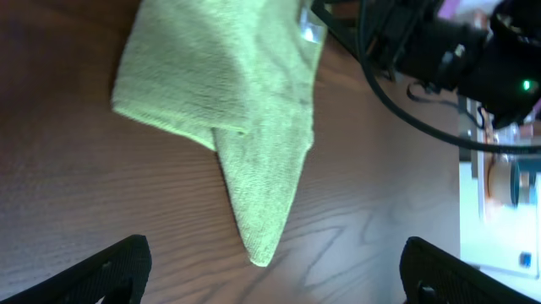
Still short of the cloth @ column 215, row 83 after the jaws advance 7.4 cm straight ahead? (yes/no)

yes

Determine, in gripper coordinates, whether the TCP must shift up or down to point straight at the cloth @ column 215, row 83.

up

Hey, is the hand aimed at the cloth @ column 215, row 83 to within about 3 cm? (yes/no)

no

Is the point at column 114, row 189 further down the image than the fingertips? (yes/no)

no

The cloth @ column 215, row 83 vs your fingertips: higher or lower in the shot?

higher

